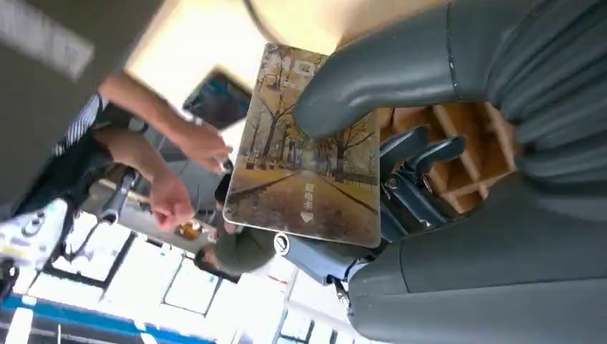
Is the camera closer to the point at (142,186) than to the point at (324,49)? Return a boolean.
False
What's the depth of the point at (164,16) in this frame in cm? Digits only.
34.8
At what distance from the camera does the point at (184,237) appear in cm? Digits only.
238.0
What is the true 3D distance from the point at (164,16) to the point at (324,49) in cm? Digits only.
19.5
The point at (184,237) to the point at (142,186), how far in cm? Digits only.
55.7
